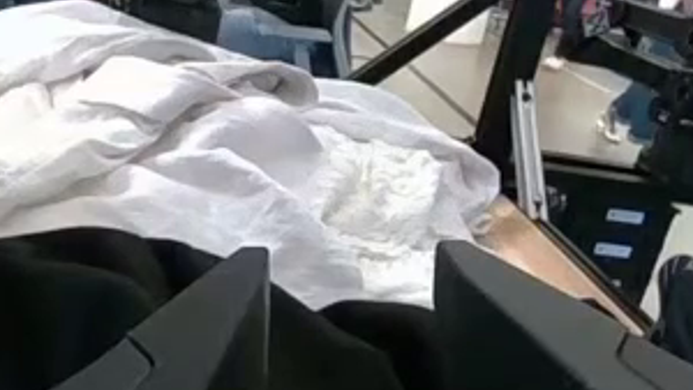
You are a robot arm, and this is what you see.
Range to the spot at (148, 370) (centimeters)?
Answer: 6.7 centimeters
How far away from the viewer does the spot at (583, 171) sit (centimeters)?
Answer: 94.6 centimeters
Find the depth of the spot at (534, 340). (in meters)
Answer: 0.078 meters
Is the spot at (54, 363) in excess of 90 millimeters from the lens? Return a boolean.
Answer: true
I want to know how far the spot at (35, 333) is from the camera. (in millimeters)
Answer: 204 millimeters
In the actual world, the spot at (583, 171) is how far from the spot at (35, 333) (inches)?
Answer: 32.9 inches
